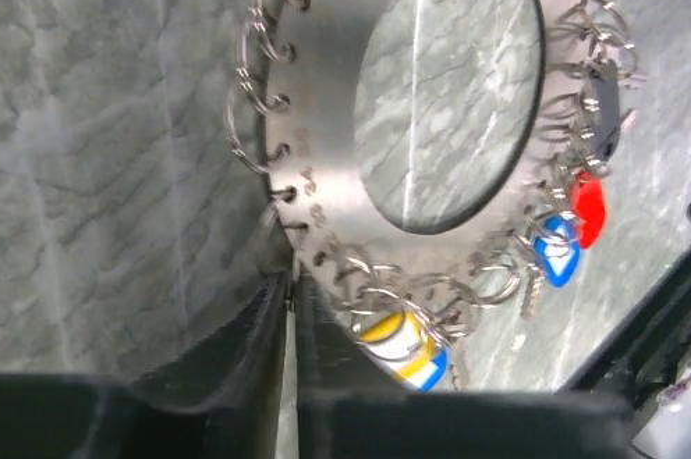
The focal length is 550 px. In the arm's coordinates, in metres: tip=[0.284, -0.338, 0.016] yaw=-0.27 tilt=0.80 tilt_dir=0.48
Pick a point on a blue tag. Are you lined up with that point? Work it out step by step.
Blue tag: at (560, 259)
Going straight down, the gripper lands at: (280, 279)
Gap right in the image ≈ 0.147 m
Gap up in the image ≈ -0.034 m (measured parallel to the ground, though from here the point appears above the landing spot)
Image right, in the arm's axes = (cos(yaw), sin(yaw)) = (cos(-0.27), sin(-0.27)) = (0.964, -0.267)
Image up, in the arm's axes = (-sin(yaw), cos(yaw)) = (0.267, 0.964)
Move = gap right × image right + gap up × image up = 0.147 × (0.964, -0.267) + (-0.034) × (0.267, 0.964) = (0.133, -0.072) m
New position = tip + move = (0.284, -0.338) + (0.133, -0.072) = (0.417, -0.410) m
Distance to move = √(0.133² + (-0.072)²) = 0.151 m
Lined up (within 0.02 m)? 0.151 ≥ 0.02, so no
